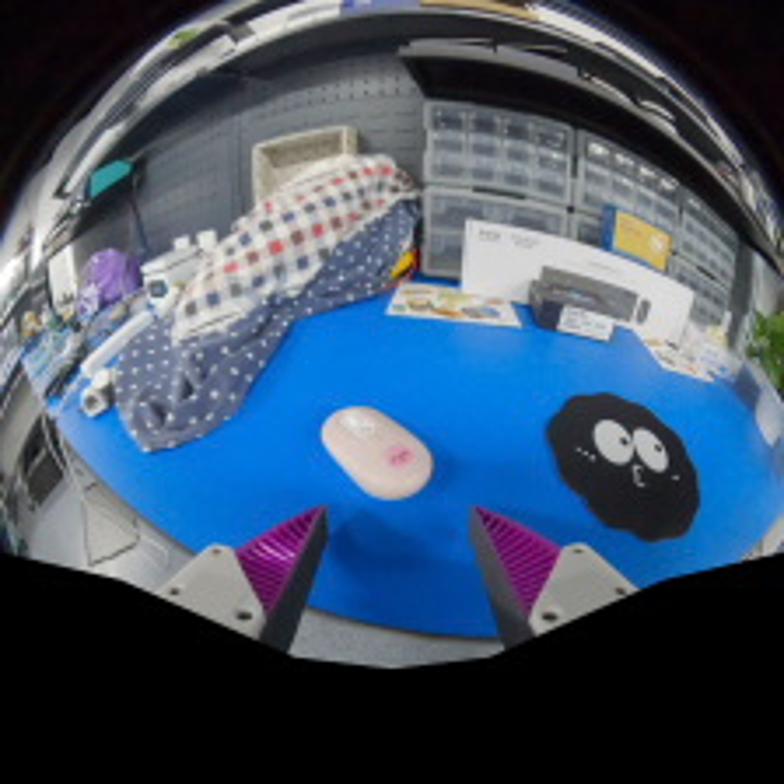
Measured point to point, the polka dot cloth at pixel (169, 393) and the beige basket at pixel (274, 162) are 678 millimeters apart.
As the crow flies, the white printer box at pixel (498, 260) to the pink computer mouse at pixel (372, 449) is 426 millimeters.
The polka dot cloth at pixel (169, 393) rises 131 millimeters from the tabletop.
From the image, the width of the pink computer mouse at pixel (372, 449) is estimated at 53 millimeters.
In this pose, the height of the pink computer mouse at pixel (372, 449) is 32 millimeters.
